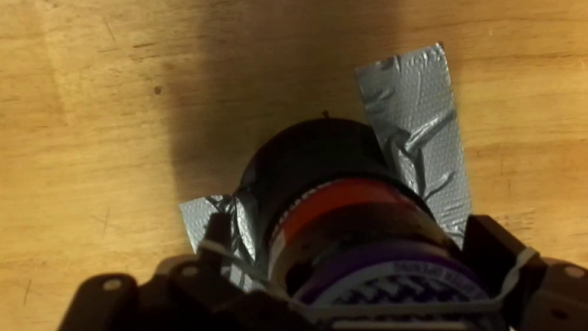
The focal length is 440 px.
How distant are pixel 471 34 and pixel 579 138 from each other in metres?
0.092

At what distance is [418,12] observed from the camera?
0.789 ft

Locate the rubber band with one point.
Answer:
(394,309)

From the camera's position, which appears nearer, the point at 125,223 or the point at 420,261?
the point at 420,261

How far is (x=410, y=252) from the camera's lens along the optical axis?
124 millimetres

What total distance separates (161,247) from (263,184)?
0.277 ft

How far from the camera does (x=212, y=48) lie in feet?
0.774

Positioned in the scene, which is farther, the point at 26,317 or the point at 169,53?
the point at 26,317

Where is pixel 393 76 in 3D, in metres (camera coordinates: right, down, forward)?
(0.054, -0.049, 0.242)

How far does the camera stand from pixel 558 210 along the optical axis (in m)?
0.277

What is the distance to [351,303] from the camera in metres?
0.117

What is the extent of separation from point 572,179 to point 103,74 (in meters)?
0.281

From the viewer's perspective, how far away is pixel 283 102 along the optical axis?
245 mm

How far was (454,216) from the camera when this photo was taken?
0.267 meters

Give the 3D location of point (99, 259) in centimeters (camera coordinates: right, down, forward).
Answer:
(-12.1, 5.8, 26.4)

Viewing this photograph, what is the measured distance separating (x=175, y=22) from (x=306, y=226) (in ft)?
0.470

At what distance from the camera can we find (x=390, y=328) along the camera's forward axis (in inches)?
3.81

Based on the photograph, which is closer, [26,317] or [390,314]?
[390,314]
